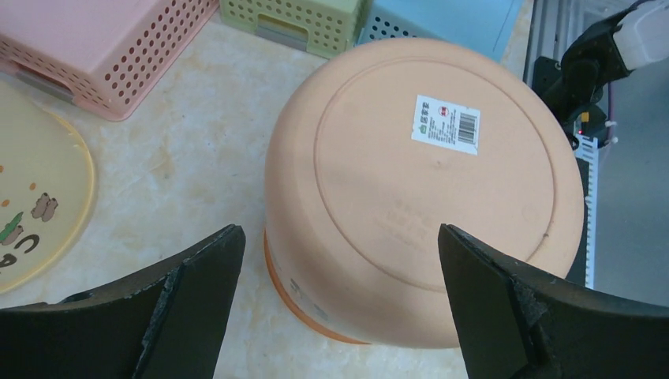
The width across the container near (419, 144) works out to 0.19 meters.
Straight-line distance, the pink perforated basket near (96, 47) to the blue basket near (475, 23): 0.48 meters.
